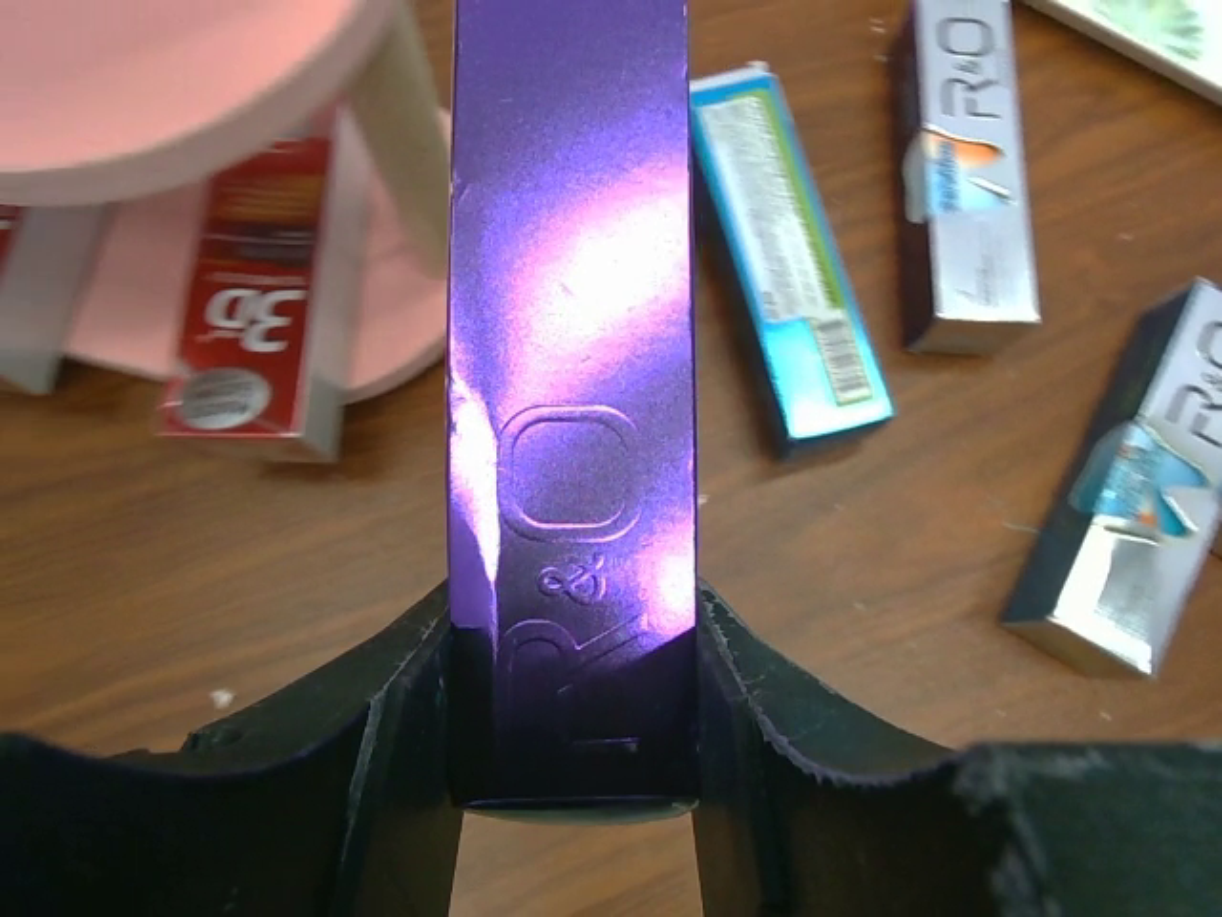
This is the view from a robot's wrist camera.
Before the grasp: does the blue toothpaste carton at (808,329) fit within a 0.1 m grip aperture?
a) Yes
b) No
a
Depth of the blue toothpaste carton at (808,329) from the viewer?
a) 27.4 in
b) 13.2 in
b
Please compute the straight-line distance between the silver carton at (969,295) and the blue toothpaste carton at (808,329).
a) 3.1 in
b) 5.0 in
a
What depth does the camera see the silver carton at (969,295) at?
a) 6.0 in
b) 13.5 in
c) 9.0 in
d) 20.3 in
b
